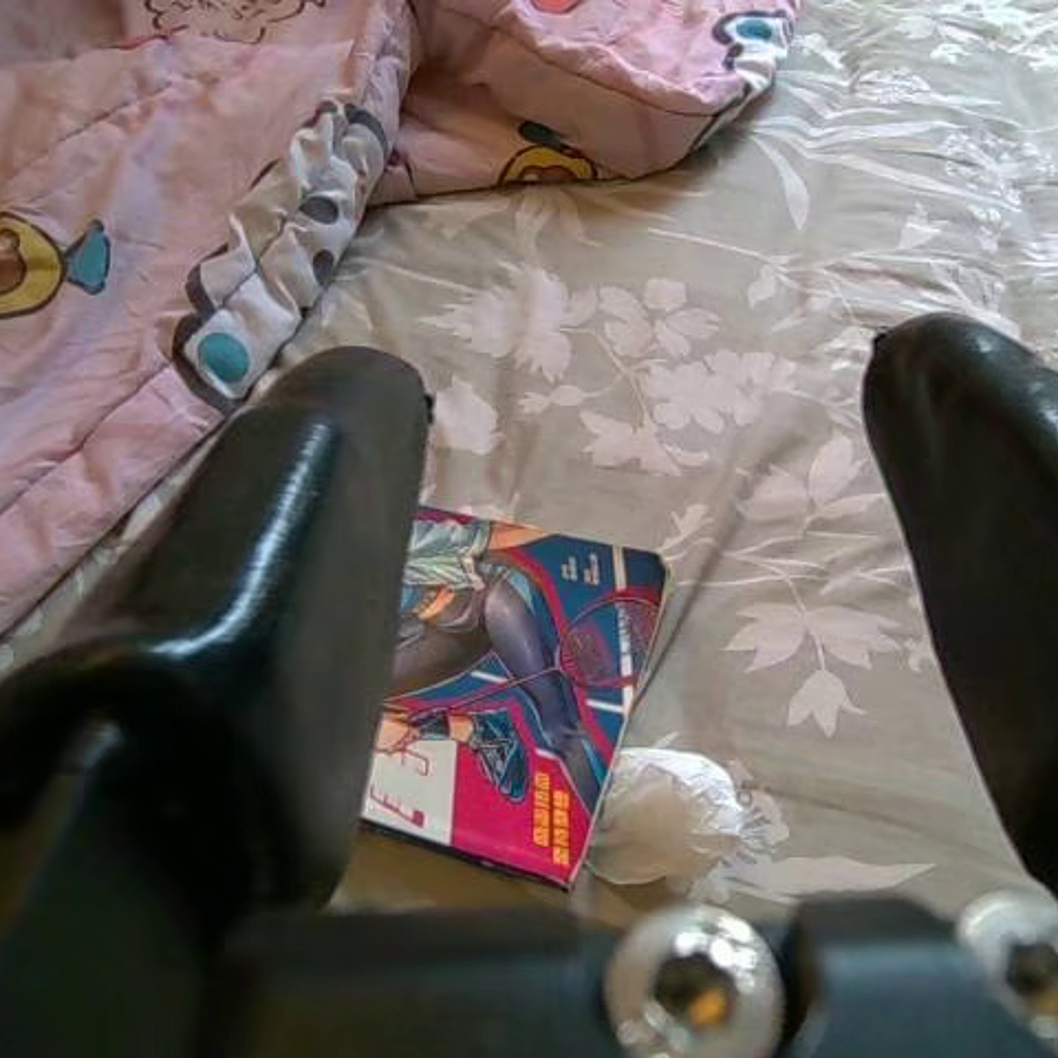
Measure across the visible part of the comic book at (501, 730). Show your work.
Physical size ≈ 15.1 cm
Opposite edges: (475, 857), (544, 534)
Apparent size = √((544 - 475)² + (857 - 534)²) = 330 px
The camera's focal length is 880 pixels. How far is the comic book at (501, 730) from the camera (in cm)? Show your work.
Distance from the camera = focal length × physical size / apparent size = 880 × 15.1 / 330 = 40.3 cm
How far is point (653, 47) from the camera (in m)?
0.684
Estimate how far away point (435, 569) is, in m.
0.424
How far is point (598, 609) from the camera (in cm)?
40.8
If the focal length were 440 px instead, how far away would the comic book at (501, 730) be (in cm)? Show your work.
Distance from the camera = focal length × physical size / apparent size = 440 × 15.1 / 330 = 20.1 cm
